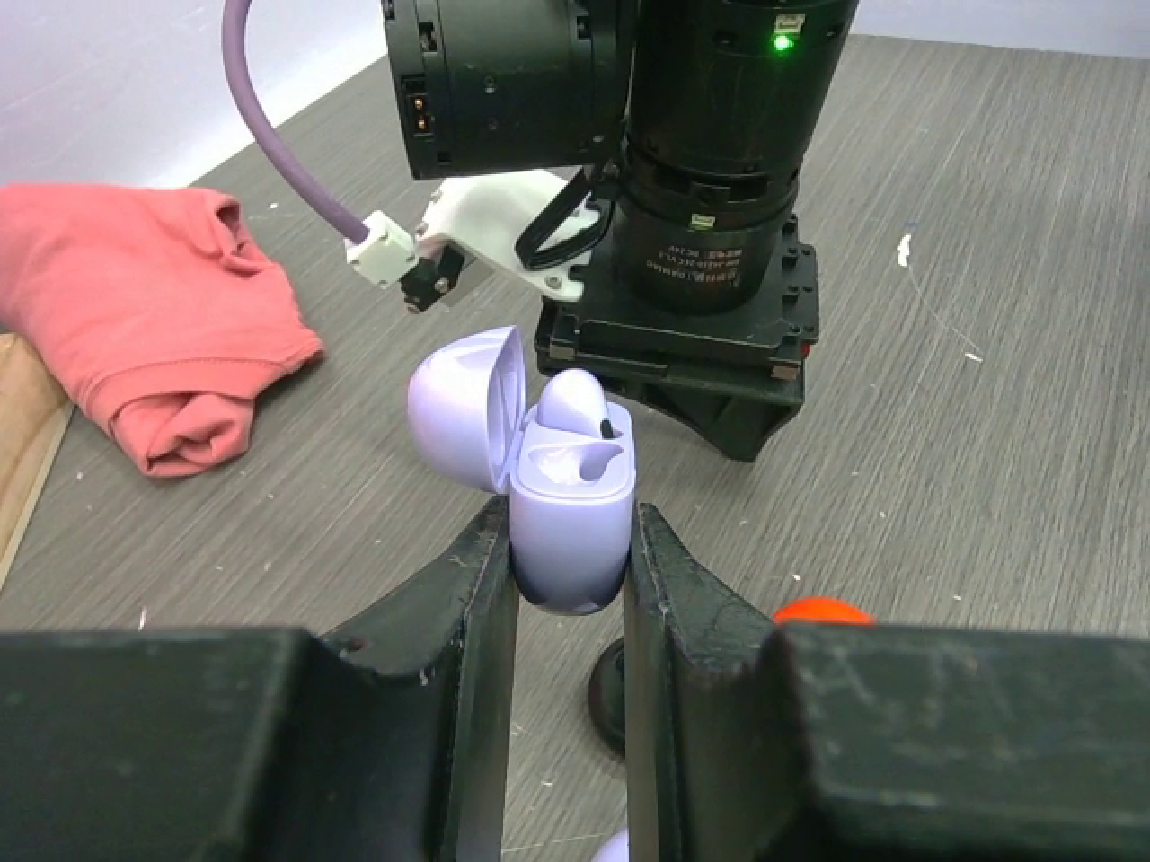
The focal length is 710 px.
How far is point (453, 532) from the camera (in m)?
0.33
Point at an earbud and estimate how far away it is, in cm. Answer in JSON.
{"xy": [572, 403], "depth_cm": 12.9}
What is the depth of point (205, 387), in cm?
37.0
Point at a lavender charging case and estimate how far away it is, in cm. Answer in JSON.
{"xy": [568, 483], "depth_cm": 11.0}
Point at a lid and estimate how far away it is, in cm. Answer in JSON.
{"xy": [469, 387], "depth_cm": 11.1}
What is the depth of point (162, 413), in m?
0.36
